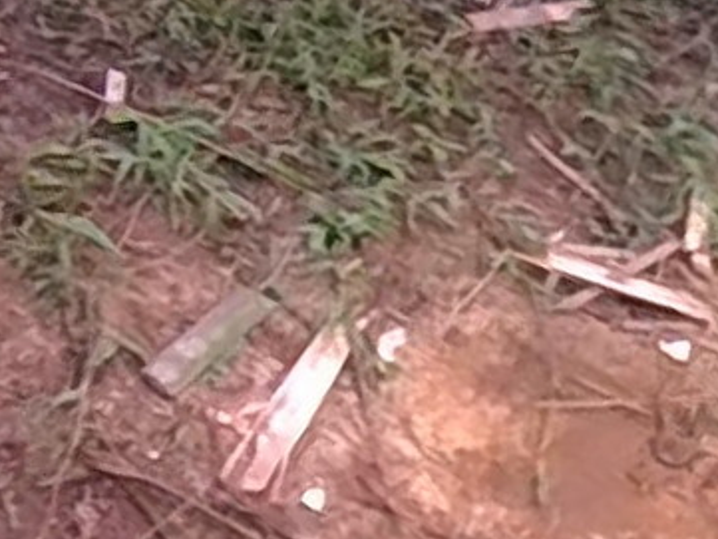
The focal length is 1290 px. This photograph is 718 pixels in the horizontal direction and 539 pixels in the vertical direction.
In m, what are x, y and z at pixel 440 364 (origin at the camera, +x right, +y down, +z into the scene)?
(0.069, 0.082, 1.134)

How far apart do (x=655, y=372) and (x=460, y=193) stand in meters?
0.259

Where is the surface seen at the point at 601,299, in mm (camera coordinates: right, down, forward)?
(225, 27, 1245)

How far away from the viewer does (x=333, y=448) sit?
3.419ft

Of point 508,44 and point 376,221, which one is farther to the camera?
point 508,44

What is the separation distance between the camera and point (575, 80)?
4.875 feet

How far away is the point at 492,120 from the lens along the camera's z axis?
1.414m

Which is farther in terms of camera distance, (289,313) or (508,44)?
(508,44)

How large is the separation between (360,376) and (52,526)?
11.79 inches

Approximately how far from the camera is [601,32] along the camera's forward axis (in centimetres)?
157.8

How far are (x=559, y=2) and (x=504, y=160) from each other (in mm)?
352

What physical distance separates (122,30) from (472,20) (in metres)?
0.420

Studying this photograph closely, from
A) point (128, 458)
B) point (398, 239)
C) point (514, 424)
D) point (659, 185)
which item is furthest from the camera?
point (659, 185)

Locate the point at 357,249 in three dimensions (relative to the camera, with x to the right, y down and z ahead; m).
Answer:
(-0.003, -0.019, 1.211)

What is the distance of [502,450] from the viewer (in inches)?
42.44

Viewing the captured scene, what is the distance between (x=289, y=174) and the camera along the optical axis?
1.272 metres

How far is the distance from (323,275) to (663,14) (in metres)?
0.697

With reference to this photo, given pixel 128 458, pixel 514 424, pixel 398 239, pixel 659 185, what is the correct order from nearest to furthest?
pixel 128 458, pixel 514 424, pixel 398 239, pixel 659 185

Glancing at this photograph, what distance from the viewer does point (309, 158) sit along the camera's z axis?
1302 mm

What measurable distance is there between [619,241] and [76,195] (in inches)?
21.20

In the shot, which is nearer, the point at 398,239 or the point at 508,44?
the point at 398,239

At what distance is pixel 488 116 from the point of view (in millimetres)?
1417

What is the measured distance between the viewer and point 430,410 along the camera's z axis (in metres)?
1.092
